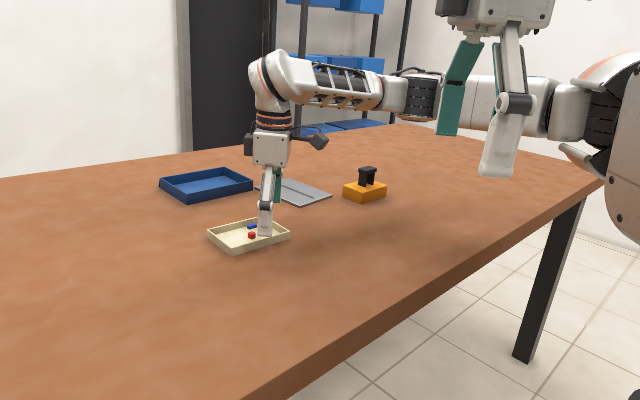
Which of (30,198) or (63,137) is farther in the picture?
(63,137)

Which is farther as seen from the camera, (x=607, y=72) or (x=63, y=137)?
(x=63, y=137)

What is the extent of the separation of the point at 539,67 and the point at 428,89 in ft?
9.080

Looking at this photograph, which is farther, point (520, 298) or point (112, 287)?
point (520, 298)

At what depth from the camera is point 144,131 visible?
10.162ft

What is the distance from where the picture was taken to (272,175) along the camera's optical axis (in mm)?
742

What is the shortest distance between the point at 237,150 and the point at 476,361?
1.313 m

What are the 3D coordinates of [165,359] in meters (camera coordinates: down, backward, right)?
(0.191, -0.511, -0.185)

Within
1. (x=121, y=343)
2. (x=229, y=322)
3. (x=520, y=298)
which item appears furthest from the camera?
(x=520, y=298)

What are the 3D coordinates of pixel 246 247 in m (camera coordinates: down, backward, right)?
(0.085, -0.765, -0.132)

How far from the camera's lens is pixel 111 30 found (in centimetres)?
273.9

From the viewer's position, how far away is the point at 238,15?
3308 millimetres

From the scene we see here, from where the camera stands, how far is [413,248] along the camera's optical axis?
83.7 centimetres

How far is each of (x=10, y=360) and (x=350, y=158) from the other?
1.078m

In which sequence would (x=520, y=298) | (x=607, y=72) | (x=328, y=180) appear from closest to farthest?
(x=607, y=72)
(x=328, y=180)
(x=520, y=298)

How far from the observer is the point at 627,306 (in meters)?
2.282

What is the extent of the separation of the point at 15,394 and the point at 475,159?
56.74 inches

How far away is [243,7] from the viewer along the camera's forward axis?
130.55 inches

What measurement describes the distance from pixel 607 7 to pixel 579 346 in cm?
220.5

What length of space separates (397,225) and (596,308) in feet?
6.239

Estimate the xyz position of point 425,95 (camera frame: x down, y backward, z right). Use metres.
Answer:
(-0.212, -0.862, 0.214)

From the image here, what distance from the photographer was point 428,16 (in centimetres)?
366.7

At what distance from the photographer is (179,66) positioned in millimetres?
3077
